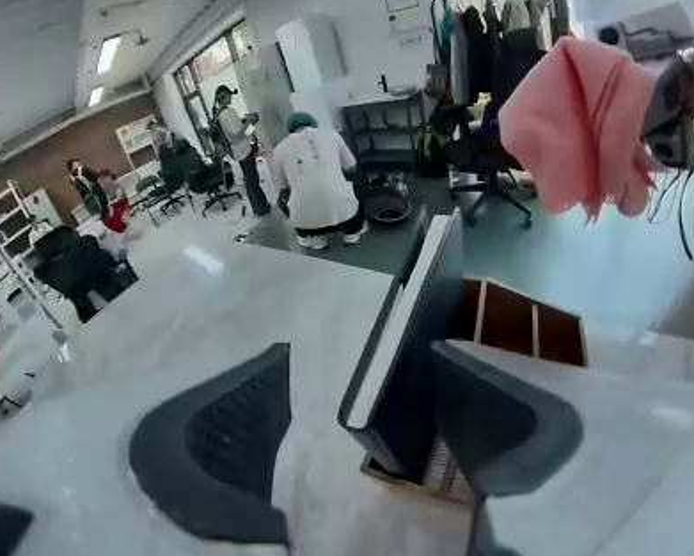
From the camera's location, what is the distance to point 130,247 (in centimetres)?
360.6

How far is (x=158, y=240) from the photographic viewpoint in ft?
11.512

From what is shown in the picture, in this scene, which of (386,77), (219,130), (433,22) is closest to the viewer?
(433,22)

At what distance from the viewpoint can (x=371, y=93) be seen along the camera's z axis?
228.2cm

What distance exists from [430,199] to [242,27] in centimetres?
387.2

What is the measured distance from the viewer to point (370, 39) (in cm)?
189.9

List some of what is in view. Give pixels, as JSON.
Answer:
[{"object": "book", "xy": [396, 343]}, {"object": "wooden box", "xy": [528, 322]}]

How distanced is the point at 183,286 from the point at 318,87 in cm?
236.4

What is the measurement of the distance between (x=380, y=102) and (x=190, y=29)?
3.829 m

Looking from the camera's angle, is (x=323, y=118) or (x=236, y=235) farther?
(x=236, y=235)

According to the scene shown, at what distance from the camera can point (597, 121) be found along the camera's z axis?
9.2 cm

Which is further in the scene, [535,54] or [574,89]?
[535,54]

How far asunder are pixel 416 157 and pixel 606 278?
1.800 metres

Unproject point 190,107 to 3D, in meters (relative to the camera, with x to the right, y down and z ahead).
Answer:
(-3.277, -3.278, 4.295)

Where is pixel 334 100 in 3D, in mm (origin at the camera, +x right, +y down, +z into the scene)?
(-141, -1720, 2236)

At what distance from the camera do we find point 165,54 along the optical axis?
343.2cm

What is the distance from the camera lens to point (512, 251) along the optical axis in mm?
1396

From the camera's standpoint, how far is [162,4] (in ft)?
5.829
